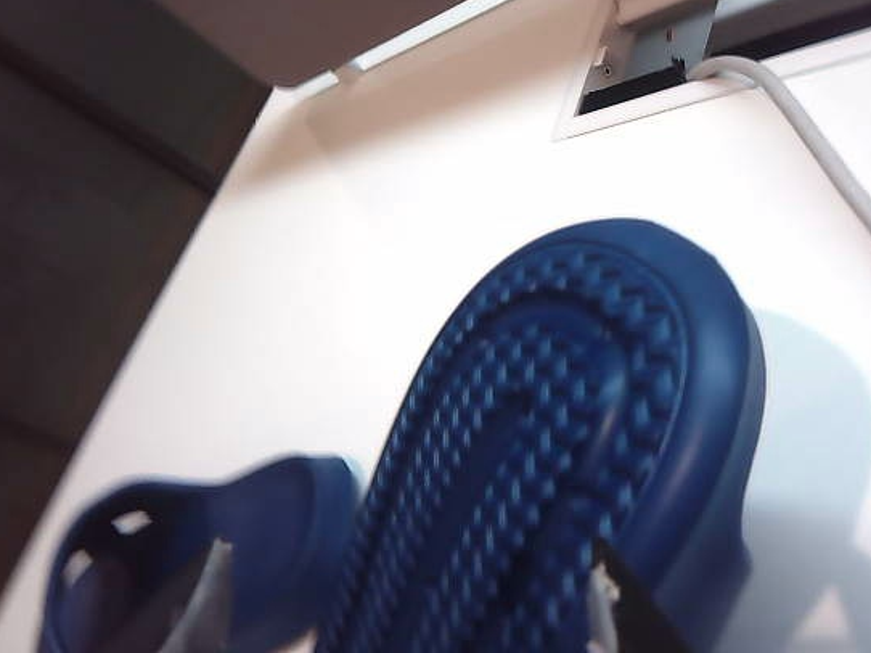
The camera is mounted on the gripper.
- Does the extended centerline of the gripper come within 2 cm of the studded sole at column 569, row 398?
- Nope
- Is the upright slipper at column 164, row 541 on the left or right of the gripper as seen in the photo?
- Left
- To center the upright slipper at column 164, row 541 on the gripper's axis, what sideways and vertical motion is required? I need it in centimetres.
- Left: 17.8 cm and down: 27.7 cm
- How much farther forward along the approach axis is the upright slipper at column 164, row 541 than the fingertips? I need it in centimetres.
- 21.3 cm
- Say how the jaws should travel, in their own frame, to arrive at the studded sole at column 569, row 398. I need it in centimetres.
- Right: 2.7 cm, down: 2.6 cm and forward: 5.9 cm
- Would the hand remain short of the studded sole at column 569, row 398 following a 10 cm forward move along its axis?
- Nope
